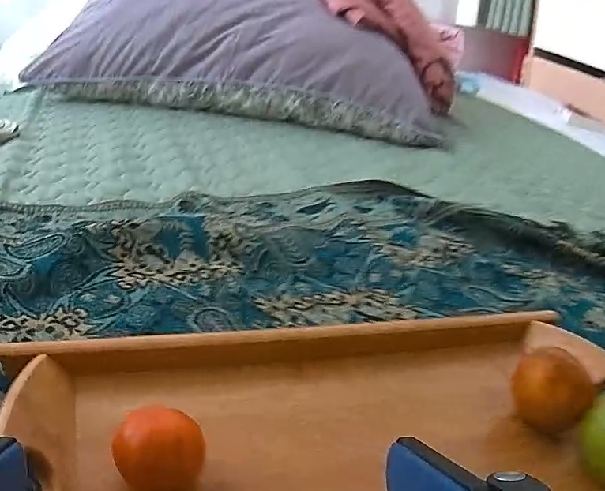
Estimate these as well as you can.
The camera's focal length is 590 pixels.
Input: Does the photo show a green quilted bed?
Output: yes
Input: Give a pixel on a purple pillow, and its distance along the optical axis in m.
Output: (245, 39), 0.87 m
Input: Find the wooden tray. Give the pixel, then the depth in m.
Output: (292, 346), 0.33 m
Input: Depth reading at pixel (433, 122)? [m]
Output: I'd say 0.88 m.
